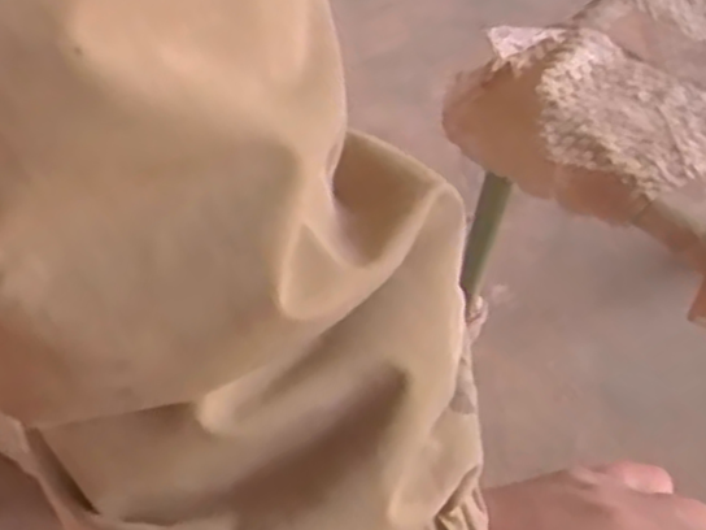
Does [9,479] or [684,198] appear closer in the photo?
[684,198]

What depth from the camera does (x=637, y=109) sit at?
626 millimetres

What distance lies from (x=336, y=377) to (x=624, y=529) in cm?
10.0

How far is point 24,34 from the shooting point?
0.133m

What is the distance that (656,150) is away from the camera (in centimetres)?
59.7

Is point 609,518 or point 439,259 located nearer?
point 439,259

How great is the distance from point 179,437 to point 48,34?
79 mm

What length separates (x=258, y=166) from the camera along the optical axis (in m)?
0.155

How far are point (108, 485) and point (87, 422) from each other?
1.7 cm

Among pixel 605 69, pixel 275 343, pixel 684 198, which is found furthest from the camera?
pixel 605 69

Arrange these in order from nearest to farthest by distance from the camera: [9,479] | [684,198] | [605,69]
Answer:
[684,198] → [605,69] → [9,479]

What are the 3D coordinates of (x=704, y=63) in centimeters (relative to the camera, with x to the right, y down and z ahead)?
(24.9, -14.3, 64.3)

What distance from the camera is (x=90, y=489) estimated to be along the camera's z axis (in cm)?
19.3

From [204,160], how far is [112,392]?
47mm

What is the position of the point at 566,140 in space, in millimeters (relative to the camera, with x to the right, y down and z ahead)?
(143, -83, 615)

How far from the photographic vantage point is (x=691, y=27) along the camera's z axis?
65.8 cm

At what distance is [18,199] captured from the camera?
0.148 metres

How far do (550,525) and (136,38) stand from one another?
163mm

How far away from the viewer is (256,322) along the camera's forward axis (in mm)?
162

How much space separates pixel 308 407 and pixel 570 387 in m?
0.863

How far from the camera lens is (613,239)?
1.031 m

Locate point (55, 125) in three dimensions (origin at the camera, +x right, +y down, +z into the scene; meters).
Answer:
(-0.043, -0.020, 0.141)
